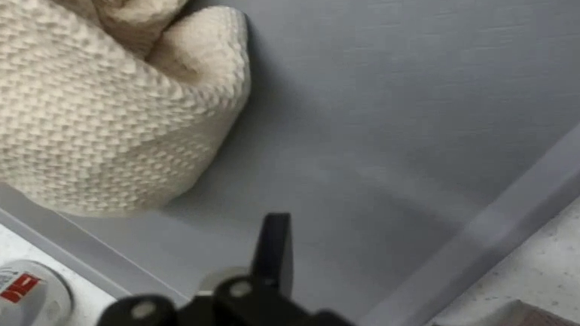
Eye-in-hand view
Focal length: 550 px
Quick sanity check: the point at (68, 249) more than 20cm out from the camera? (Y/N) Y
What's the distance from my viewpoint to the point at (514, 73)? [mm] 248
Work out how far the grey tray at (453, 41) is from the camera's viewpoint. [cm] 24.9
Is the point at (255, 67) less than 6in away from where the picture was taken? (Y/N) N
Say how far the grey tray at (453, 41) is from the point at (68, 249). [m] 0.264
